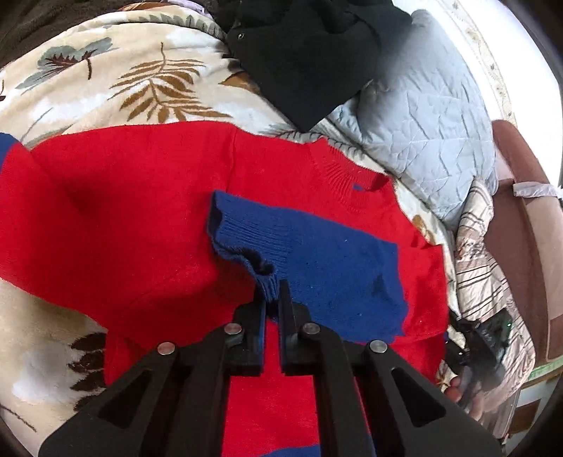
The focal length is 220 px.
<question>Checking: how far is pixel (308, 338) from my camera right now in centimetres? Round it.</question>
<answer>Around 7 cm</answer>
<question>Let me know whether pixel (415, 302) is farther from the camera than 12 cm.</question>
<answer>Yes</answer>
<question>Is pixel (387, 390) farther from the camera than pixel (116, 209), or is it the other way around?</question>
<answer>Pixel (116, 209)</answer>
<question>Which is the more distant of pixel (195, 346) and pixel (378, 75)?</question>
<answer>Pixel (378, 75)</answer>
<question>Guess how far pixel (101, 209) is from the lens. Give it in centimetres. Round it.</question>
<answer>Around 10 cm</answer>
